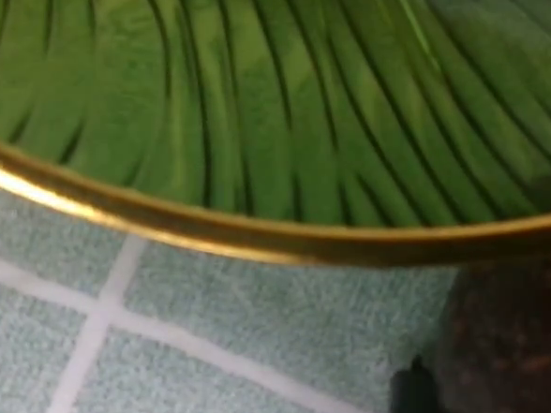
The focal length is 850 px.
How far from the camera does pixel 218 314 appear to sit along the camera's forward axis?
4.90 inches

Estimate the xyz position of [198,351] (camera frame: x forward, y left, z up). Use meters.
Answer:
(0.125, 0.011, -0.021)

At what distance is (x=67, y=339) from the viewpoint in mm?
125

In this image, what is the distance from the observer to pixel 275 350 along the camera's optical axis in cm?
12.5

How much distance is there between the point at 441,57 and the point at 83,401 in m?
0.072

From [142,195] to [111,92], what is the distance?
1.5cm

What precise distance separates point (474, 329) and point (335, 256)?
2.2 cm

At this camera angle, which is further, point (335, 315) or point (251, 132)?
point (335, 315)

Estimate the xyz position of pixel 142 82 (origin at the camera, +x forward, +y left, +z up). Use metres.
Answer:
(0.092, 0.014, 0.013)

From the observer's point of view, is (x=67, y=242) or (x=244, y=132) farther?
(x=67, y=242)

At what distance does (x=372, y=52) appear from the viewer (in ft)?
0.318

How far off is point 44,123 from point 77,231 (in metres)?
0.038

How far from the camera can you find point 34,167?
3.22 inches

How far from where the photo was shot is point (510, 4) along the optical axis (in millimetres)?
100

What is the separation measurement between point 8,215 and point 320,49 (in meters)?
0.053

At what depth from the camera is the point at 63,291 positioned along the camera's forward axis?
12.4 cm

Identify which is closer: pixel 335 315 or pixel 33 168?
pixel 33 168

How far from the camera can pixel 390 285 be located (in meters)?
0.124

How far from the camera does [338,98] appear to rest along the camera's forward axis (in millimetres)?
93

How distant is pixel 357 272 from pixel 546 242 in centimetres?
4.6

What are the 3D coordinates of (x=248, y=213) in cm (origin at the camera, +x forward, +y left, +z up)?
(8.3, 0.3, -0.1)
